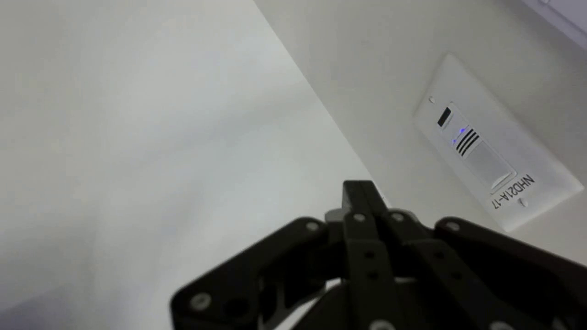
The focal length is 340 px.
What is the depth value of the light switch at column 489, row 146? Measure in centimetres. 22.6 centimetres.
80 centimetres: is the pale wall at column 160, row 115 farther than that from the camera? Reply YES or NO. NO.
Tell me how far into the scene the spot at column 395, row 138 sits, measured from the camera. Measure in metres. 0.335 metres.
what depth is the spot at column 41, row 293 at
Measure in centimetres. 34.2 centimetres.
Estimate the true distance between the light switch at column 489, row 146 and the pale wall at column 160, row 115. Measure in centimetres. 37.9 centimetres.
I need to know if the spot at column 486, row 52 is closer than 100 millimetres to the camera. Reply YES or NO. NO.
